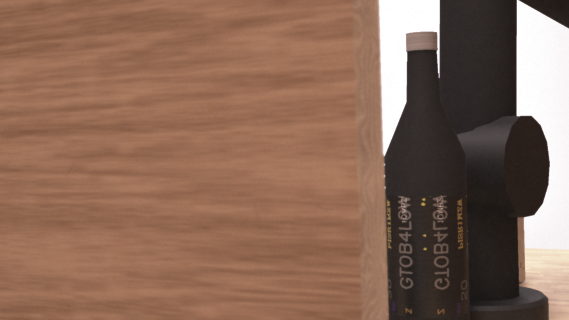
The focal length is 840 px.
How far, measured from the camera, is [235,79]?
242 mm

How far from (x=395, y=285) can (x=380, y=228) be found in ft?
1.818

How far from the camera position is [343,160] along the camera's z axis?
0.746 feet

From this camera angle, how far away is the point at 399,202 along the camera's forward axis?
77.1cm

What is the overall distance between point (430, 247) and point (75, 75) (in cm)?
53.9

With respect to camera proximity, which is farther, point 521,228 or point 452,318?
point 521,228

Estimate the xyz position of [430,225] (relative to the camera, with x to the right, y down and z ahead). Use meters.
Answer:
(0.132, 0.059, 0.759)

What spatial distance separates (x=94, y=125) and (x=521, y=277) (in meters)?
0.958

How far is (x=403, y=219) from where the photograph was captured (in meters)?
0.768

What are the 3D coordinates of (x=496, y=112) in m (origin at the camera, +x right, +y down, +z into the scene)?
(0.215, -0.048, 0.853)

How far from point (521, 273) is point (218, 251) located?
953 millimetres

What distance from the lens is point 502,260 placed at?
2.809 ft

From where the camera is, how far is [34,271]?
0.923 feet

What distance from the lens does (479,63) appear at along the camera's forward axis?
85.3 cm

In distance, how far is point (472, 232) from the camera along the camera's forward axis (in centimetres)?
85.5

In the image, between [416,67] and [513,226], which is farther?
[513,226]

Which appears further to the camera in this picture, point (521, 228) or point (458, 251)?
point (521, 228)
